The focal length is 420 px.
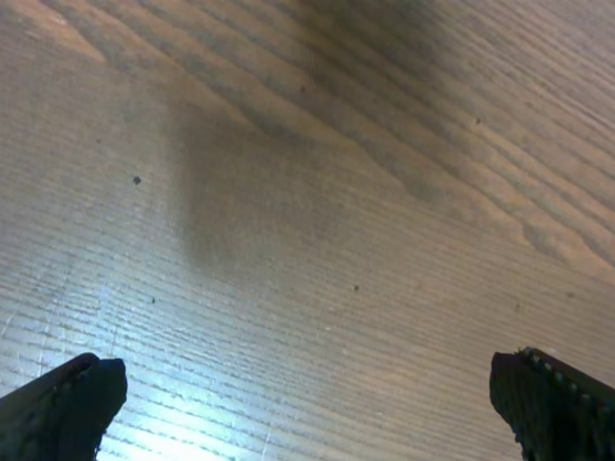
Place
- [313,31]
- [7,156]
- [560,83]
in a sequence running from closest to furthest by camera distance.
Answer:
[7,156], [313,31], [560,83]

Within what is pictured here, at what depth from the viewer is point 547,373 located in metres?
0.080

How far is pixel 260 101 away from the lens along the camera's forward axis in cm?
20.8

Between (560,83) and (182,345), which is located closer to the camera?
(182,345)

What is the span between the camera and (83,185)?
0.192m

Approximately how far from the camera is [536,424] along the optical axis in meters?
0.080

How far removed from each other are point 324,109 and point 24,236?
0.155 metres

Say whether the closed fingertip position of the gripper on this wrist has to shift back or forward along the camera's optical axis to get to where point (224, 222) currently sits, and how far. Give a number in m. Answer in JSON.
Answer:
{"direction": "forward", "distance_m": 0.112}

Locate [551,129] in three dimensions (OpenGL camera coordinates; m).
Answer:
(0.146, 0.060, -0.246)

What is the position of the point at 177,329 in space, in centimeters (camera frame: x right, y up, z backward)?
(-6.4, -4.9, -20.4)

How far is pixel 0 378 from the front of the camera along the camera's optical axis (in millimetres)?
188

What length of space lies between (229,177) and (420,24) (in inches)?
5.24

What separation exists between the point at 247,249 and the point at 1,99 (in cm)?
12.9

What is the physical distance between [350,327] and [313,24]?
15.9 cm

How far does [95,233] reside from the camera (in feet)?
0.637

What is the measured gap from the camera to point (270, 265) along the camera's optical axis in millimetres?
213

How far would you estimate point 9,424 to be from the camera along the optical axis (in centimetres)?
6.4

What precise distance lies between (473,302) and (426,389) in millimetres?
57

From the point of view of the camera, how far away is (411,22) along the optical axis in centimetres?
22.4

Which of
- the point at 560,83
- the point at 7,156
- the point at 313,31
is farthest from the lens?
the point at 560,83

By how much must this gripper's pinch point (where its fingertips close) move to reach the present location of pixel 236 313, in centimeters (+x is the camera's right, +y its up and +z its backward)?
(-3.5, -0.8, -11.5)

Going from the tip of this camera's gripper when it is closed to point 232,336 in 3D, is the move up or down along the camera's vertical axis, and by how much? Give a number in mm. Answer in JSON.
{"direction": "down", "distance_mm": 20}

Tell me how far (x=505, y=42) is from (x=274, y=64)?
135mm

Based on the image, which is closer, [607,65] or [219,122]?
[219,122]

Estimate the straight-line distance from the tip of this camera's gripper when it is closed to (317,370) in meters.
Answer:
0.132

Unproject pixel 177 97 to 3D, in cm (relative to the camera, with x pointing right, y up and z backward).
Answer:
(-6.3, 6.4, -19.9)
